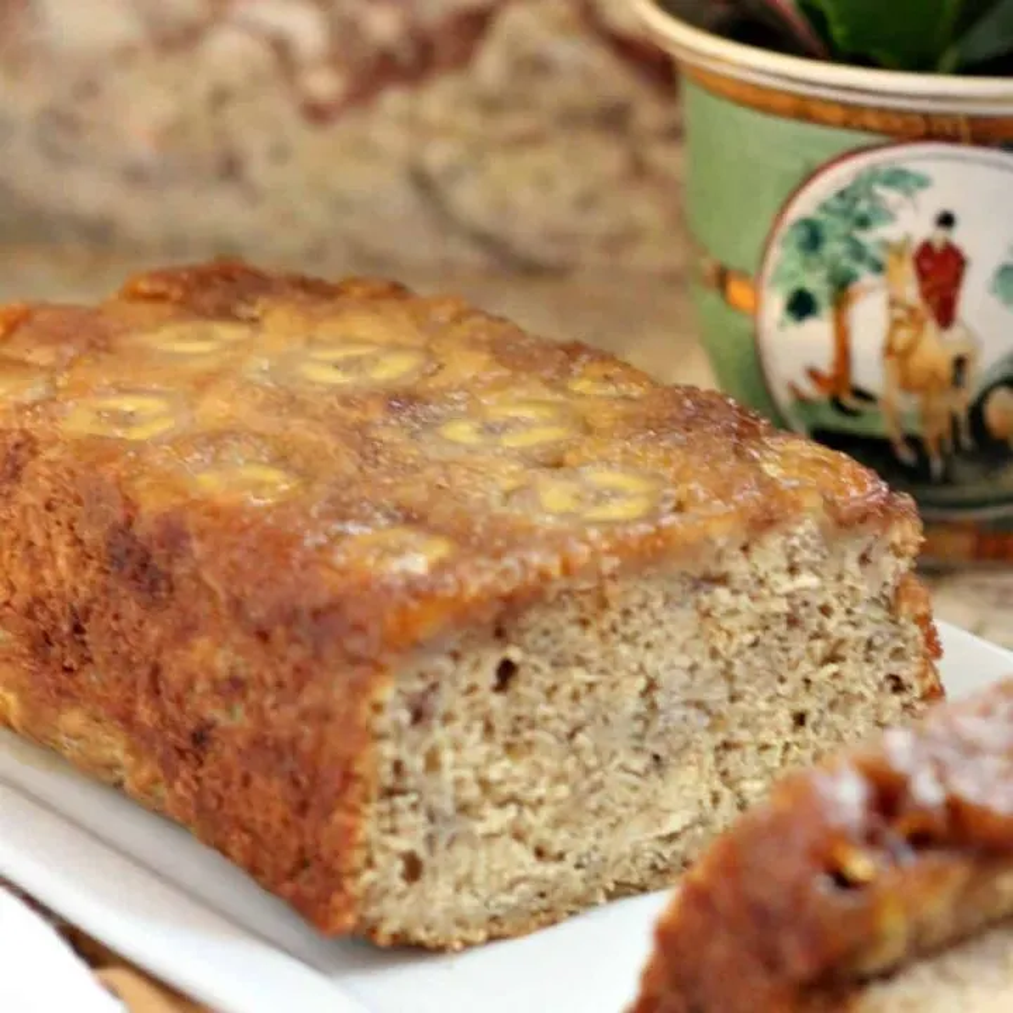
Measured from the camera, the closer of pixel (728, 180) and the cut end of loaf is the cut end of loaf.
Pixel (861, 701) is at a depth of 45.9 cm.
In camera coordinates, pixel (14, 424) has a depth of 47.0 cm.
